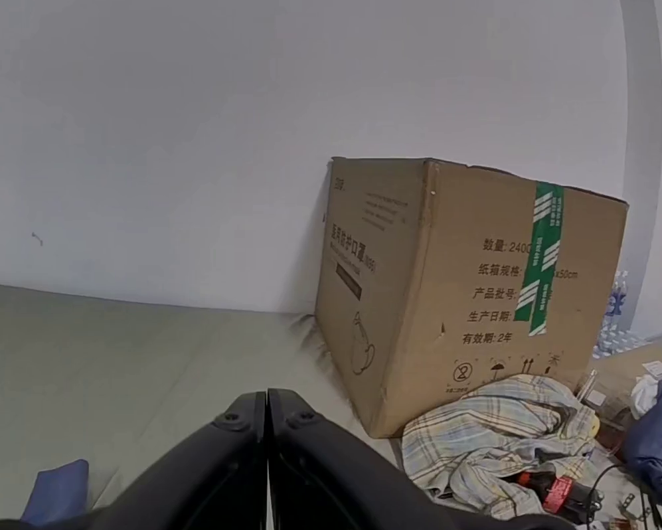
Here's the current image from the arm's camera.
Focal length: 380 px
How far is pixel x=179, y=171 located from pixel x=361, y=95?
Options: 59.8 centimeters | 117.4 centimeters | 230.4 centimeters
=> 59.8 centimeters
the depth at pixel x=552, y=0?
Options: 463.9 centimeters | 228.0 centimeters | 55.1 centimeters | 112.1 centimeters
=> 112.1 centimeters
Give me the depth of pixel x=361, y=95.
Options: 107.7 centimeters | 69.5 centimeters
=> 107.7 centimeters
